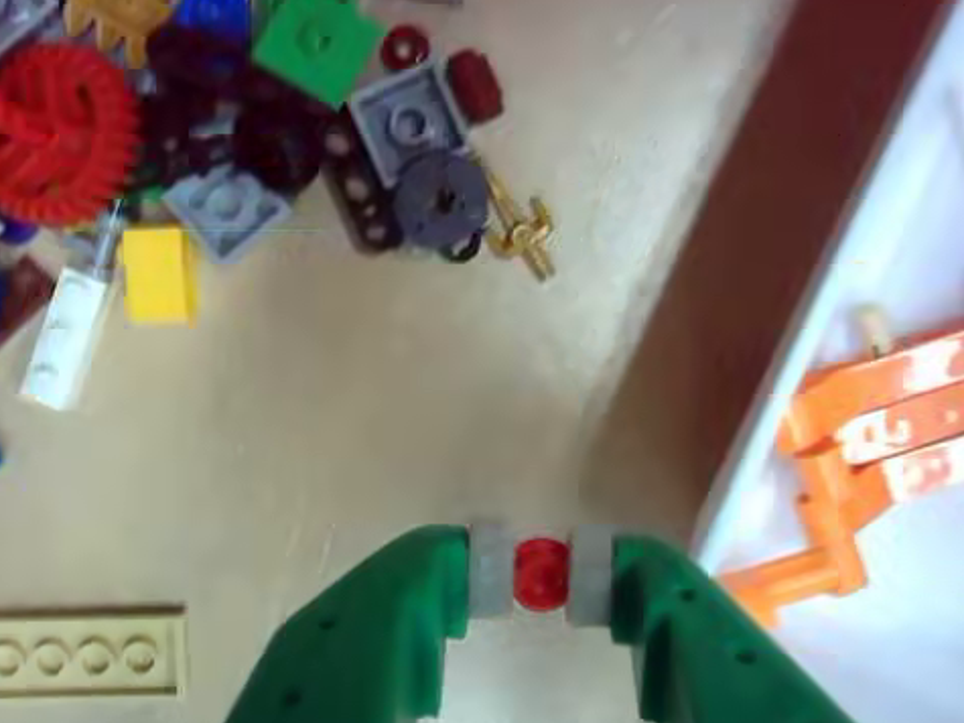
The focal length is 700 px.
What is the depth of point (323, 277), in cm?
13.9
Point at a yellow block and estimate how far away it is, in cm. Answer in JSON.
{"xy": [159, 273], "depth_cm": 13.6}
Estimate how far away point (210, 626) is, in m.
0.151
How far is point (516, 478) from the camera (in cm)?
14.3
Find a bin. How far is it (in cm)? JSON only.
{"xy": [936, 260], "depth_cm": 13.3}
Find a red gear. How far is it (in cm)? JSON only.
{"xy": [47, 128], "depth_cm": 12.7}
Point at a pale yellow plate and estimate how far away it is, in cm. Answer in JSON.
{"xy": [49, 654], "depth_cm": 15.3}
